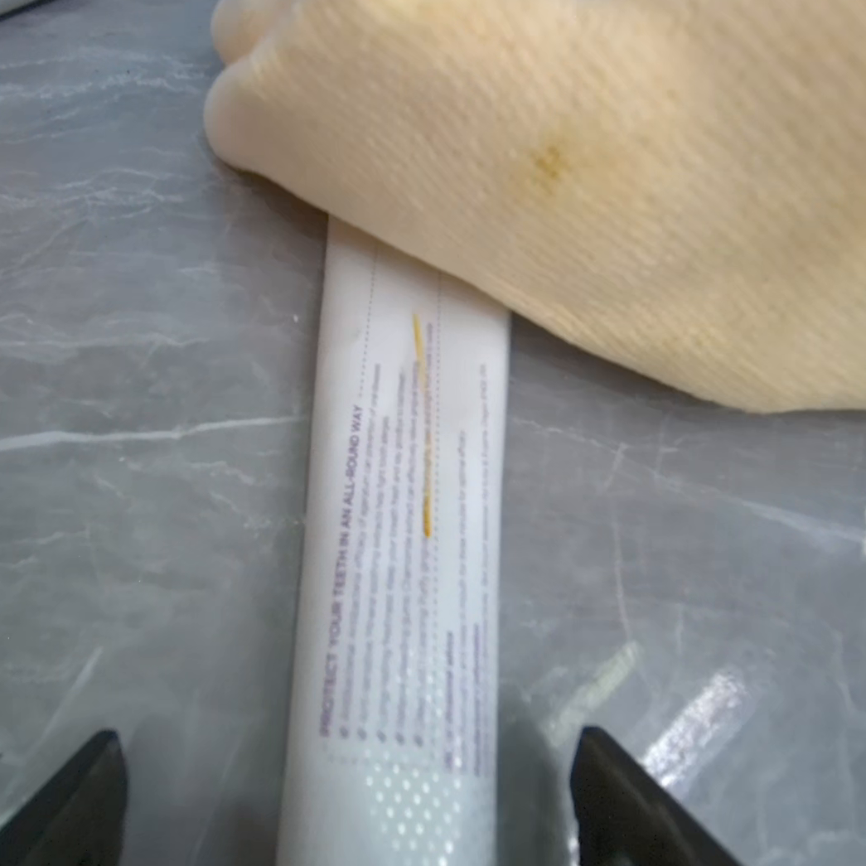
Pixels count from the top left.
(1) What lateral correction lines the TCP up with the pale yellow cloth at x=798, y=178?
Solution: 0.068 m to the right
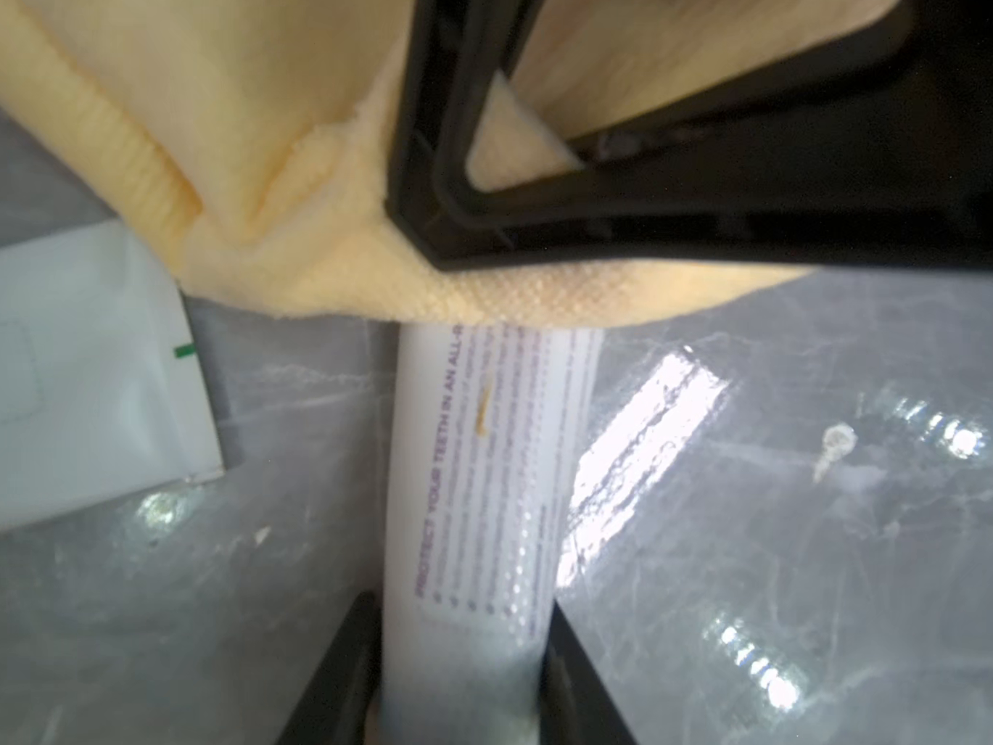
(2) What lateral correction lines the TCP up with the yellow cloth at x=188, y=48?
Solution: 0.043 m to the left
